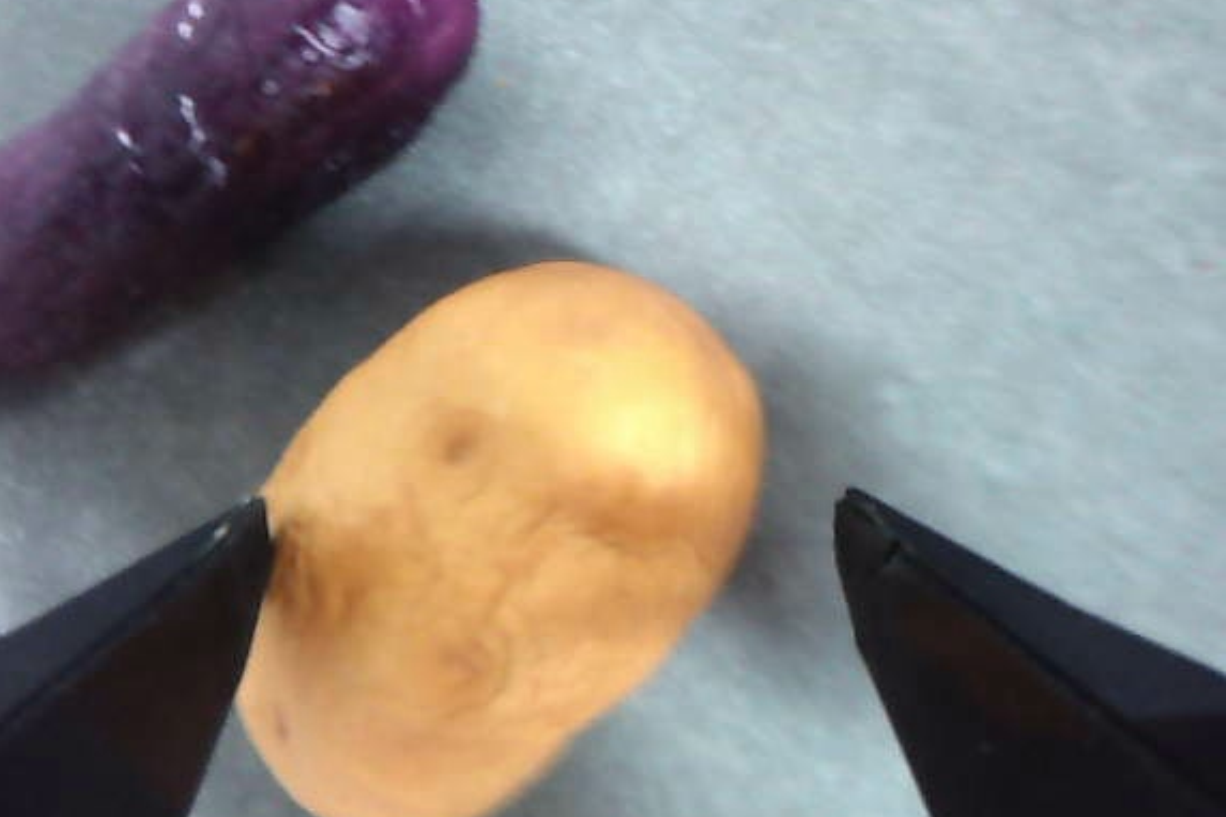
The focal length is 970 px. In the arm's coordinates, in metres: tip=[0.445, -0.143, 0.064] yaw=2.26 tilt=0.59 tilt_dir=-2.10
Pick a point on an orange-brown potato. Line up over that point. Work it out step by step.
Orange-brown potato: pixel (519, 520)
Going straight down, the gripper lands at: (555, 526)
Offset right in the image ≈ -0.004 m
Offset up in the image ≈ 0.001 m
Image right, in the arm's axes = (cos(yaw), sin(yaw)) = (cos(2.26), sin(2.26)) = (-0.636, 0.772)
Image up, in the arm's axes = (-sin(yaw), cos(yaw)) = (-0.772, -0.636)
Move = offset right × image right + offset up × image up = -0.004 × (-0.636, 0.772) + 0.001 × (-0.772, -0.636) = (0.002, -0.004) m
Target = tip + move = (0.445, -0.143) + (0.002, -0.004) = (0.447, -0.147) m
Distance to move = √(0.002² + (-0.004)²) = 0.004 m
Lined up before moving (within 0.02 m)? 0.004 < 0.02, so yes
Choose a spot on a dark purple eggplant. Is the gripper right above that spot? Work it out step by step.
Dark purple eggplant: pixel (155, 159)
Going straight down, the gripper lands at: (555, 526)
Offset right in the image ≈ -0.073 m
Offset up in the image ≈ 0.063 m
Image right, in the arm's axes = (cos(yaw), sin(yaw)) = (cos(2.26), sin(2.26)) = (-0.636, 0.772)
Image up, in the arm's axes = (-sin(yaw), cos(yaw)) = (-0.772, -0.636)
Move = offset right × image right + offset up × image up = -0.073 × (-0.636, 0.772) + 0.063 × (-0.772, -0.636) = (-0.002, -0.096) m
Target = tip + move = (0.445, -0.143) + (-0.002, -0.096) = (0.443, -0.239) m
Distance to move = √((-0.002)² + (-0.096)²) = 0.096 m
Lined up (within 0.02 m)? 0.096 ≥ 0.02, so no
